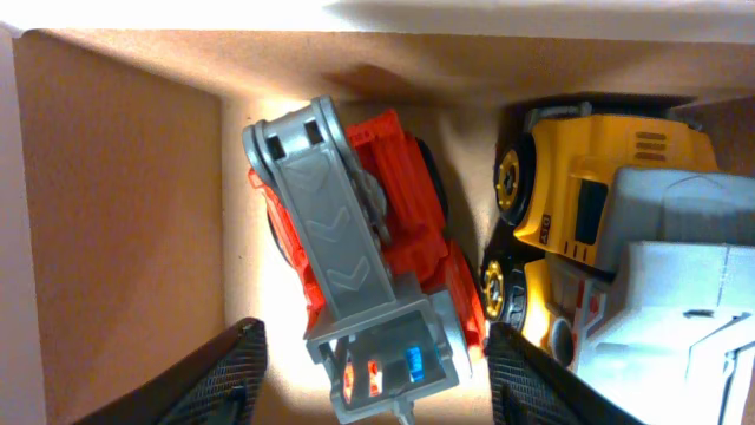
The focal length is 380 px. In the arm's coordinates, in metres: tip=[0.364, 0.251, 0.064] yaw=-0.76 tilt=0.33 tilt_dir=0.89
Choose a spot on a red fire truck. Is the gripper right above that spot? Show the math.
Red fire truck: pixel (355, 249)
Spot straight below the gripper: (374, 336)
Gap right in the picture ≈ -0.005 m
Gap up in the picture ≈ 0.024 m
Picture right, in the arm's axes = (cos(yaw), sin(yaw)) = (cos(-0.76), sin(-0.76)) = (0.725, -0.689)
Picture up, in the arm's axes = (-sin(yaw), cos(yaw)) = (0.689, 0.725)
Move = gap right × picture right + gap up × picture up = -0.005 × (0.725, -0.689) + 0.024 × (0.689, 0.725) = (0.013, 0.021) m
New position = tip + move = (0.364, 0.251) + (0.013, 0.021) = (0.377, 0.272) m
Length of the move = √(0.013² + 0.021²) = 0.025 m
Lined up (within 0.02 m)? 0.025 ≥ 0.02, so no
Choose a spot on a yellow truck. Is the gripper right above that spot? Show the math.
Yellow truck: pixel (590, 177)
Spot straight below the gripper: (374, 336)
Gap right in the picture ≈ 0.060 m
Gap up in the picture ≈ 0.043 m
Picture right, in the arm's axes = (cos(yaw), sin(yaw)) = (cos(-0.76), sin(-0.76)) = (0.725, -0.689)
Picture up, in the arm's axes = (-sin(yaw), cos(yaw)) = (0.689, 0.725)
Move = gap right × picture right + gap up × picture up = 0.060 × (0.725, -0.689) + 0.043 × (0.689, 0.725) = (0.073, -0.010) m
New position = tip + move = (0.364, 0.251) + (0.073, -0.010) = (0.437, 0.241) m
Length of the move = √(0.073² + (-0.010)²) = 0.074 m
Lined up (within 0.02 m)? 0.074 ≥ 0.02, so no
